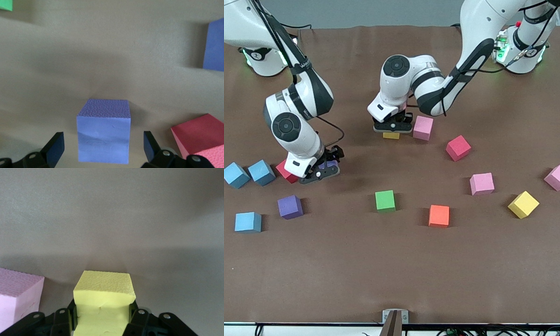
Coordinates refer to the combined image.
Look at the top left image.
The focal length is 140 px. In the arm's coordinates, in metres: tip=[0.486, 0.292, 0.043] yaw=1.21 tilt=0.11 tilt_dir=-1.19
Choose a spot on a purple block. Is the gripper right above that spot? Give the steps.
Purple block: at (103, 134)
Going straight down, the gripper lands at: (103, 133)
Error right in the picture ≈ 0.003 m
Error up in the picture ≈ 0.010 m
Picture right, in the arm's axes = (cos(yaw), sin(yaw)) = (cos(1.21), sin(1.21)) = (0.353, 0.936)
Picture up, in the arm's axes = (-sin(yaw), cos(yaw)) = (-0.936, 0.353)
Move = error right × picture right + error up × picture up = 0.003 × (0.353, 0.936) + 0.010 × (-0.936, 0.353) = (-0.008, 0.006) m
Goal = tip + move = (0.486, 0.292) + (-0.008, 0.006) = (0.478, 0.298) m
Length of the move = √((-0.008)² + 0.006²) = 0.010 m
Lined up (within 0.02 m)? 0.010 < 0.02, so yes
